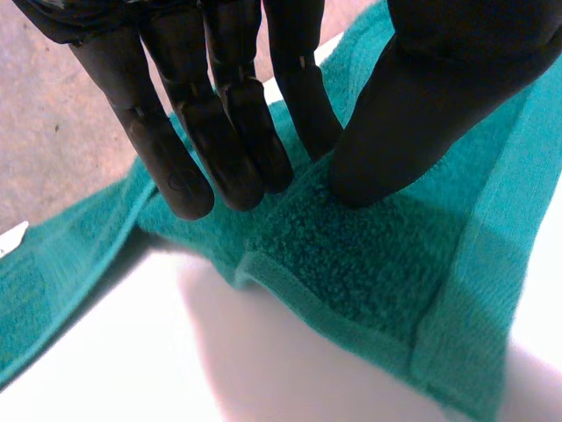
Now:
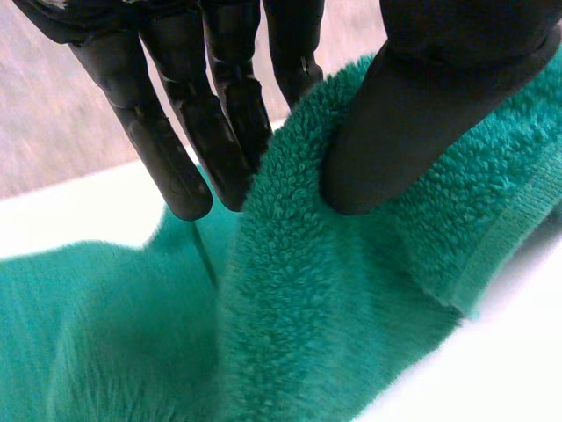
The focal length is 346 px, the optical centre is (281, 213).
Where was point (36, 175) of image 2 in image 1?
[36, 212]
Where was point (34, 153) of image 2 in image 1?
[25, 189]
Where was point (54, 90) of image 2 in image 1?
[20, 115]
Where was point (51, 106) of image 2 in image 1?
[23, 133]
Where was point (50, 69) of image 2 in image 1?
[6, 92]
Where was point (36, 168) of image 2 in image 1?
[33, 205]
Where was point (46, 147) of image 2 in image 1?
[34, 179]
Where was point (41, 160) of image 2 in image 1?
[35, 195]
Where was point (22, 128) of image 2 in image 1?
[2, 167]
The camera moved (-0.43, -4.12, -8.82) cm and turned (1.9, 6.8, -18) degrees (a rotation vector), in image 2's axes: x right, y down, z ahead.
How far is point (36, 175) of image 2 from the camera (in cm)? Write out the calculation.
In image 1: (36, 212)
Lens distortion: small
Corrected for the turn = (36, 212) rotated by (-1.9, -6.8, 18) degrees = (-18, 134)
Disparity in x = -18 - 36 = -54 px
Pixels from centre = -18 - 281 = -299 px
Depth = (focal length * move right - pixels from centre * move ahead) / disparity = (346 * (-0.43) - (-299) * (-8.82)) / (-54) = (-148.78 - 2637.18) / (-54) = -2785.96 / (-54) = 51.6 cm
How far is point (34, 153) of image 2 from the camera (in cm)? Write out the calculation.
In image 1: (25, 189)
Lens distortion: small
Corrected for the turn = (25, 189) rotated by (-1.9, -6.8, 18) degrees = (-22, 106)
Disparity in x = -22 - 34 = -56 px
Pixels from centre = -22 - 281 = -303 px
Depth = (focal length * move right - pixels from centre * move ahead) / disparity = (346 * (-0.43) - (-303) * (-8.82)) / (-56) = (-148.78 - 2672.46) / (-56) = -2821.24 / (-56) = 50.4 cm
